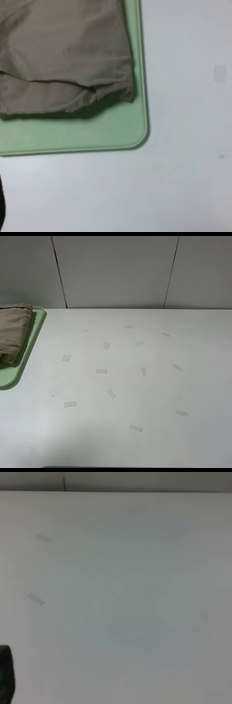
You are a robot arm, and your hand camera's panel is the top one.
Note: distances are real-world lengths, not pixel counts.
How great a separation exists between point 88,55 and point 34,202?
233 mm

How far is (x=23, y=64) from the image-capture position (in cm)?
43.6

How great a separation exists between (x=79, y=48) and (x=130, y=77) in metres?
0.085

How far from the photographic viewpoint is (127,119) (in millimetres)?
463

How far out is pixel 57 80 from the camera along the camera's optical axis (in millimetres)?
418

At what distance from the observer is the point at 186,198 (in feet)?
1.452

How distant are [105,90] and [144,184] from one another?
0.154 m

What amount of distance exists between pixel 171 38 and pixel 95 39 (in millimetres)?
136

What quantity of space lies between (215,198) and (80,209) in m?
0.202

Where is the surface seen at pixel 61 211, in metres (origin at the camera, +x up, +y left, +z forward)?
(-0.142, 0.081, 0.439)

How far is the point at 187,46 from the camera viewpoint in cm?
48.8

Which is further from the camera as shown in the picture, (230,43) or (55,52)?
(230,43)

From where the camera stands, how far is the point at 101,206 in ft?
1.445

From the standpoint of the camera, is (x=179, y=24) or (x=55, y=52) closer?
(x=55, y=52)

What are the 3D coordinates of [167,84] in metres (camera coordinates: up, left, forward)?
(0.050, -0.082, 0.476)

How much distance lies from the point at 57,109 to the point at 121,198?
0.539ft

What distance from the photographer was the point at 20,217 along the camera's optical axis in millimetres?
438

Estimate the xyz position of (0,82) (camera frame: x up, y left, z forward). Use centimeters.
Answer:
(4.9, 17.2, 43.6)

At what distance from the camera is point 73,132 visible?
46.0 cm

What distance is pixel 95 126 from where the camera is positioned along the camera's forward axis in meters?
0.461
